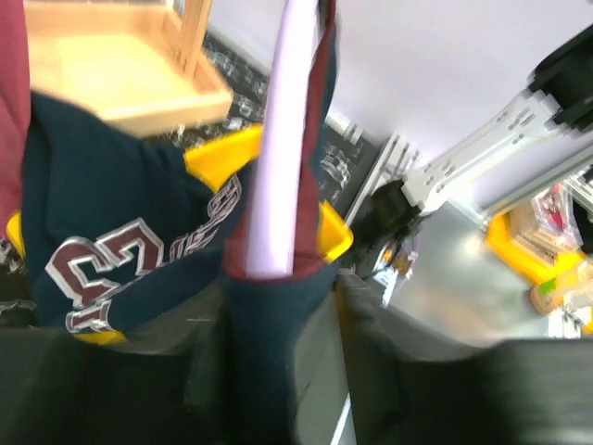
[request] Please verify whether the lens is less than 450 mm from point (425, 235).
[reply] nope
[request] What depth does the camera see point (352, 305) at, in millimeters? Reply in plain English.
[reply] Point (352, 305) is at a depth of 100 mm.
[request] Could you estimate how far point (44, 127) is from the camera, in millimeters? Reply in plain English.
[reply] Along the camera's viewing axis, point (44, 127) is 402 mm out.
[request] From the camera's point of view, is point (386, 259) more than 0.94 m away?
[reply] nope
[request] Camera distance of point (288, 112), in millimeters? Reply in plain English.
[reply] Point (288, 112) lies at roughly 97 mm from the camera.
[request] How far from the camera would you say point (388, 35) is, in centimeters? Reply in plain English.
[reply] Point (388, 35) lies at roughly 70.0 cm from the camera.
